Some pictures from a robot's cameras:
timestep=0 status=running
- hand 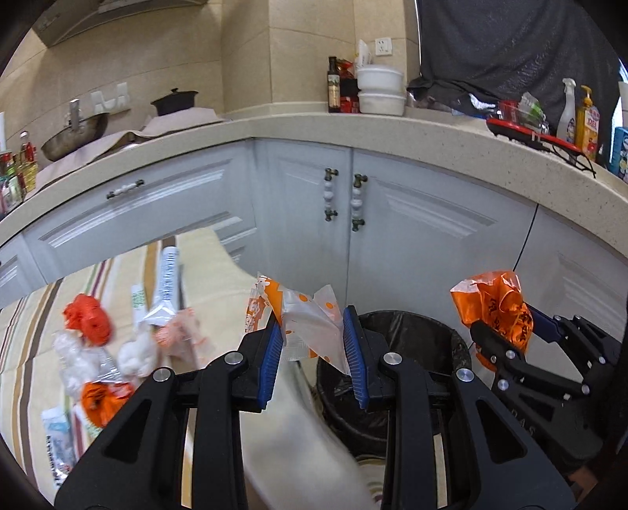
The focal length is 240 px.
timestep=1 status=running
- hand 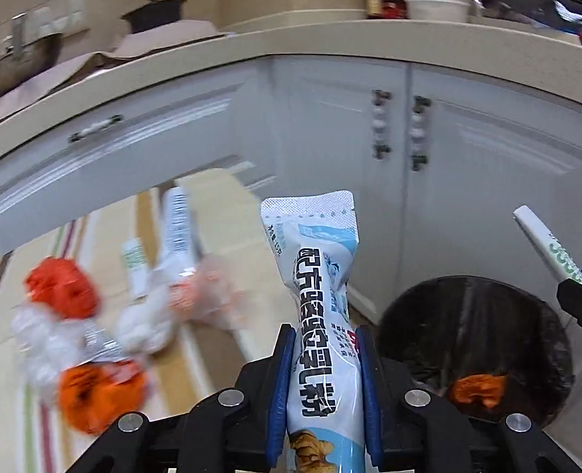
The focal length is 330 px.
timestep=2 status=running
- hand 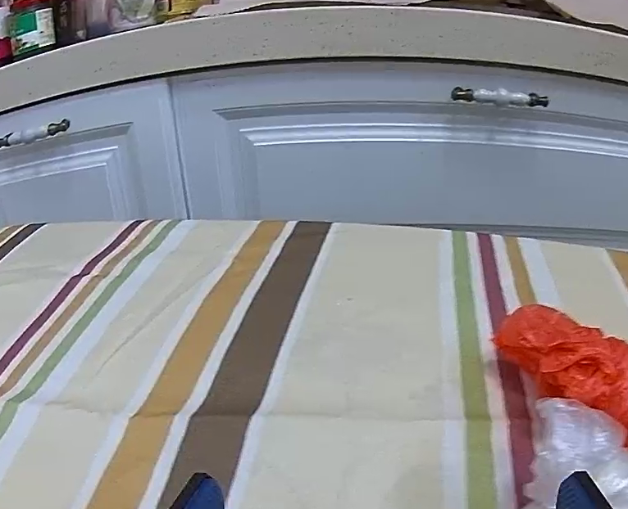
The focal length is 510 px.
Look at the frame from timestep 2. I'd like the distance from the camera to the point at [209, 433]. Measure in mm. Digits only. 217
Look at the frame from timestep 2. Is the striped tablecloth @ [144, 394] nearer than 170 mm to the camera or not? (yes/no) No
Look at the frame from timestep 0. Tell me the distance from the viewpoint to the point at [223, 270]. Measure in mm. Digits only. 303
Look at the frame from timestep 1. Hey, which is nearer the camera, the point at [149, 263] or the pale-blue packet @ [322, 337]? pale-blue packet @ [322, 337]
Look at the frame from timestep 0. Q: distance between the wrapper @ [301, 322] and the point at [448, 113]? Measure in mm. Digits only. 883
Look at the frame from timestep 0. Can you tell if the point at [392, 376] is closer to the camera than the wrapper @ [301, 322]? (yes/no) Yes
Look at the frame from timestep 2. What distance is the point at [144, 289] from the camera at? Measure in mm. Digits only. 341
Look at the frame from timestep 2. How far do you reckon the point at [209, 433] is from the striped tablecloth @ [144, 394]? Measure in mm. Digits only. 49
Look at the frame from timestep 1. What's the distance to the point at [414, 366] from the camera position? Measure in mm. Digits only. 456
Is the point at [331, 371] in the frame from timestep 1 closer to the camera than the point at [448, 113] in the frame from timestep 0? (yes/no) Yes
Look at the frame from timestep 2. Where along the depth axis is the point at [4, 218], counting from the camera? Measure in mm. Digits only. 649
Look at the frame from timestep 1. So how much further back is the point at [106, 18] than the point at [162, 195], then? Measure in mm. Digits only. 425
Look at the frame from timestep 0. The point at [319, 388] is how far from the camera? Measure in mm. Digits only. 326
